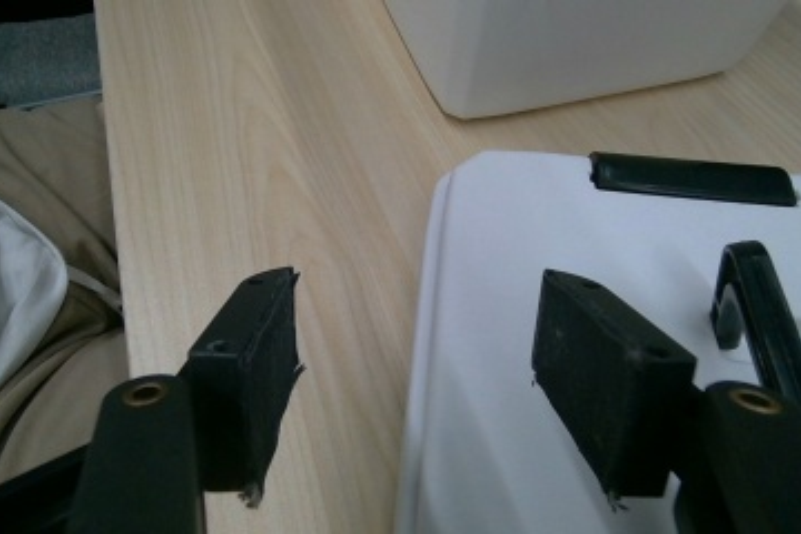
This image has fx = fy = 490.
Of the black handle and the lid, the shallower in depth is the black handle.
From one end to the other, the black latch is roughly 7.0 cm.
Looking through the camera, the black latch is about 17.3 cm away.
